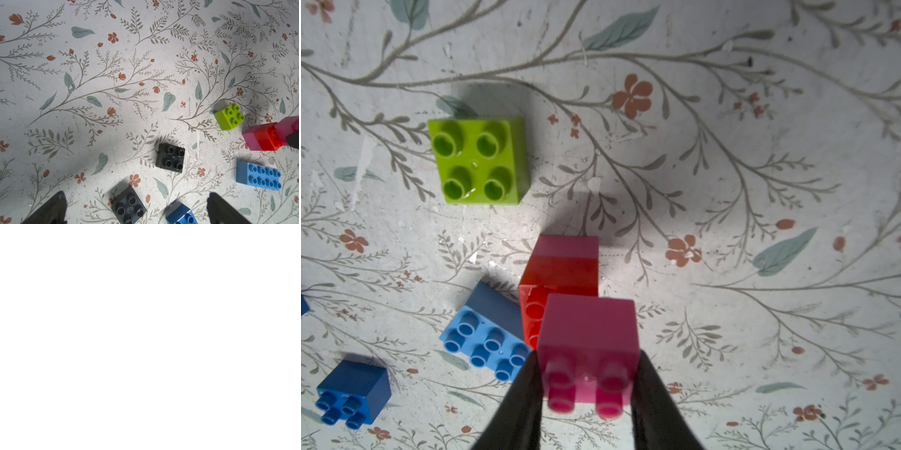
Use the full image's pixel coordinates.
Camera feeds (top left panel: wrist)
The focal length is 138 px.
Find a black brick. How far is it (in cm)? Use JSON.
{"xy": [128, 207], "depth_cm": 15.9}
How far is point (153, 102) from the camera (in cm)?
21.1
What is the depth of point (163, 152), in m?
0.181
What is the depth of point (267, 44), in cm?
30.1
